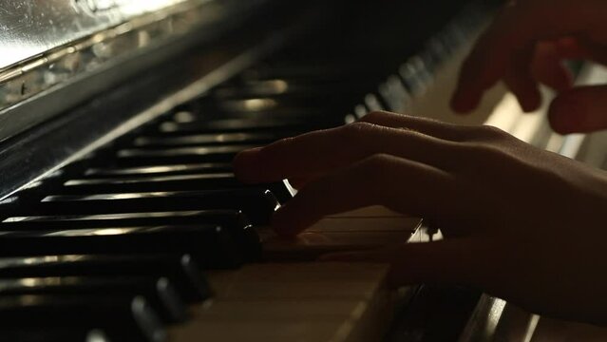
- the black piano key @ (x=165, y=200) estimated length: 9.0 cm
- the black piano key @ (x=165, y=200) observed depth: 53.5 cm
